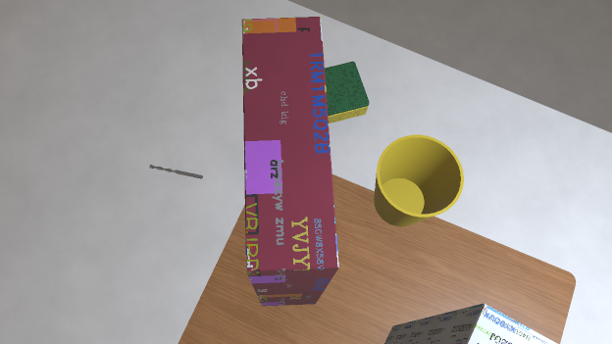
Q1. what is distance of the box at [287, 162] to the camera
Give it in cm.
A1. It's about 36.3 cm away.

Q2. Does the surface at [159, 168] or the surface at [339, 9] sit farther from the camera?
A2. The surface at [339, 9], it's more distant.

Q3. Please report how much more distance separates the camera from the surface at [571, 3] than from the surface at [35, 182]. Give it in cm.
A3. by 89.8 cm

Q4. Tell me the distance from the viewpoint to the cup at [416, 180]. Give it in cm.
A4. 63.1 cm or so.

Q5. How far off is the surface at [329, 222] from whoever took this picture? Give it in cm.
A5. That's 35.1 cm.

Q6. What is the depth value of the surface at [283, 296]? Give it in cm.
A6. Estimated at 49.8 cm.

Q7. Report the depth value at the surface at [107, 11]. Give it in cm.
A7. Its depth is about 70.3 cm.

